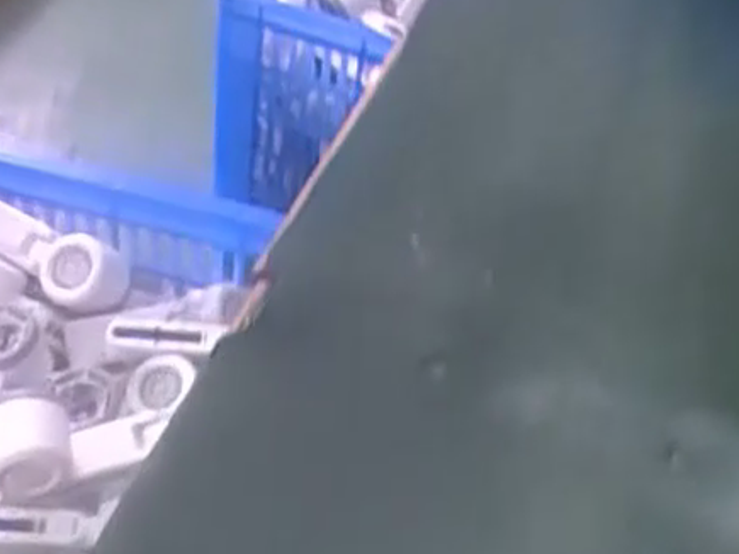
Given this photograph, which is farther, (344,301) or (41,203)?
(41,203)

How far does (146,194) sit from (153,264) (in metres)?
0.06

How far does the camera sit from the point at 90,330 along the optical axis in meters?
0.88

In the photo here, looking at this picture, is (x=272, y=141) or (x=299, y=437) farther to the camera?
(x=272, y=141)

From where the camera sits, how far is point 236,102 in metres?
1.21

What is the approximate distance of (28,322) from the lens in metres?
0.85

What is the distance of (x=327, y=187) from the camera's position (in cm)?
53.8

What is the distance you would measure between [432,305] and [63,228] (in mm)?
506

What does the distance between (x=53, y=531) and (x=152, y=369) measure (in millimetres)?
151

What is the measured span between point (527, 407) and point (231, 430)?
118mm

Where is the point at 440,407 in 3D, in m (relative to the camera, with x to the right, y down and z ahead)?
(0.028, 0.051, 0.463)

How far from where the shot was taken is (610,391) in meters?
0.47

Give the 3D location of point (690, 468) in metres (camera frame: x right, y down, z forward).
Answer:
(0.128, 0.076, 0.463)

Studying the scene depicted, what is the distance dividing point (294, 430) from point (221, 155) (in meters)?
0.87

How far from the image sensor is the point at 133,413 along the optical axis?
829 millimetres

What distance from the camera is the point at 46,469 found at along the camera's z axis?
2.448 ft

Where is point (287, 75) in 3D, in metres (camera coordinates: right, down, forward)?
(-0.079, -0.195, 1.117)

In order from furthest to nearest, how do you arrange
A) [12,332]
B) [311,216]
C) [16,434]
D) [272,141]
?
1. [272,141]
2. [12,332]
3. [16,434]
4. [311,216]

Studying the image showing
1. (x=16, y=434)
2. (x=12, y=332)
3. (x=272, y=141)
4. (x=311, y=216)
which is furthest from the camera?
(x=272, y=141)

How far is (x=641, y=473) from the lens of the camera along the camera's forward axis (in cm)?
45.7

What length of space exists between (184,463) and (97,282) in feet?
1.44

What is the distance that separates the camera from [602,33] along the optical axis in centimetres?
63.0

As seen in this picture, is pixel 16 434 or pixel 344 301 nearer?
pixel 344 301
